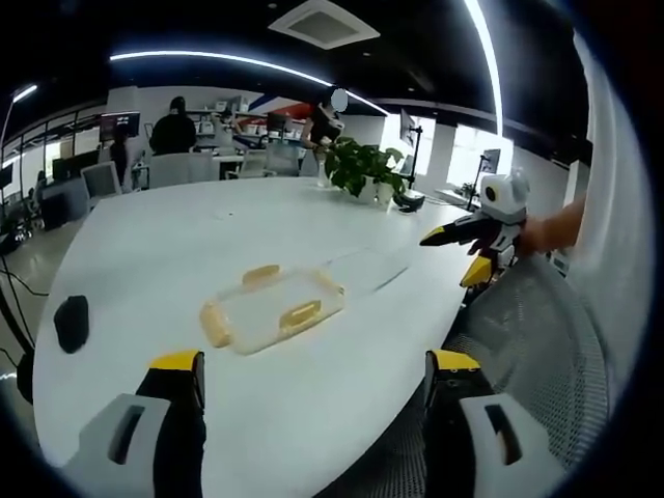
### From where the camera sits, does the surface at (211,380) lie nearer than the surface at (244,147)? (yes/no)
Yes

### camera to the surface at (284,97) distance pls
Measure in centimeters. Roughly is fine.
452 centimeters

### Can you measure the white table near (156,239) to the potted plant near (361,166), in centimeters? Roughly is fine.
78 centimeters

